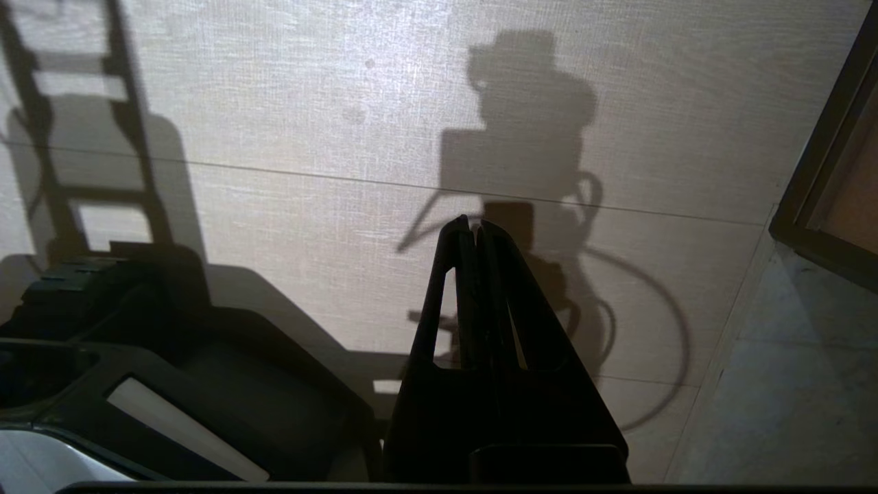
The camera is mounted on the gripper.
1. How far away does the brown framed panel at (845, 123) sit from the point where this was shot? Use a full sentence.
From the lens, the brown framed panel at (845, 123) is about 37.8 centimeters away.
